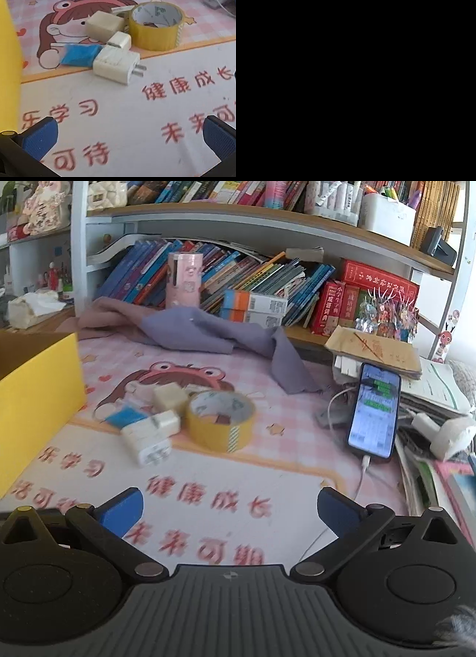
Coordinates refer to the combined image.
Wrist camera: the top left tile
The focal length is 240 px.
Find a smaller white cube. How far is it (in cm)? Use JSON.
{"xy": [119, 41], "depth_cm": 34.5}
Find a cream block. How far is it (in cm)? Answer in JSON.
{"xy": [103, 26], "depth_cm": 36.9}
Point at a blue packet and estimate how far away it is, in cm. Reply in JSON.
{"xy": [81, 55], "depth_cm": 33.9}
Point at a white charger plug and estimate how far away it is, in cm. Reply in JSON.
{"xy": [118, 64], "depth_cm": 31.0}
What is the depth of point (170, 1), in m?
0.488
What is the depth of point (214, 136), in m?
0.117
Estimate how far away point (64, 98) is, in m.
0.300
